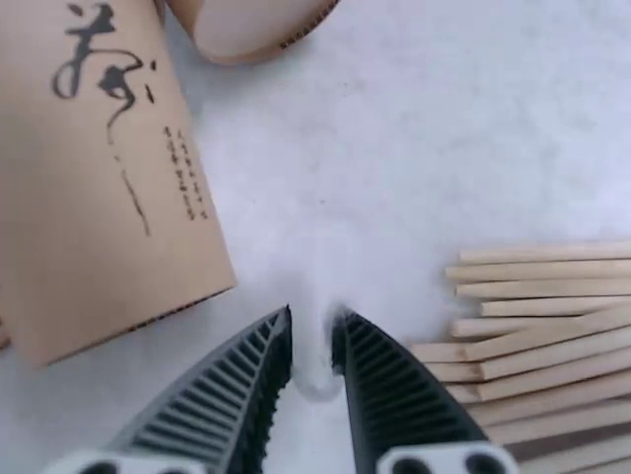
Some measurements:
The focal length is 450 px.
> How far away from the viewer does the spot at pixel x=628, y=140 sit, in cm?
roughly 14.9 cm
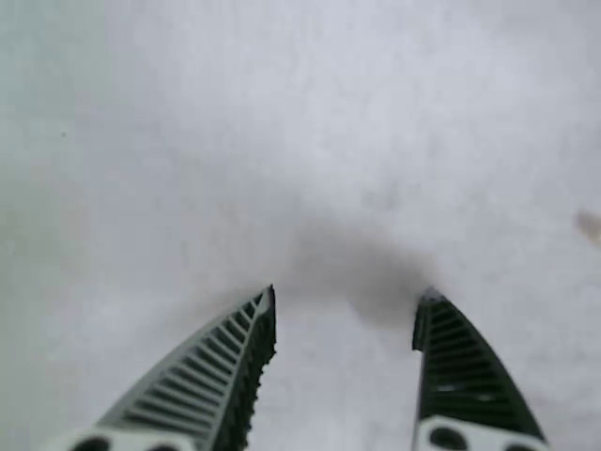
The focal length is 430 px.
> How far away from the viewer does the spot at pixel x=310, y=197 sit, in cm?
roughly 12.1 cm
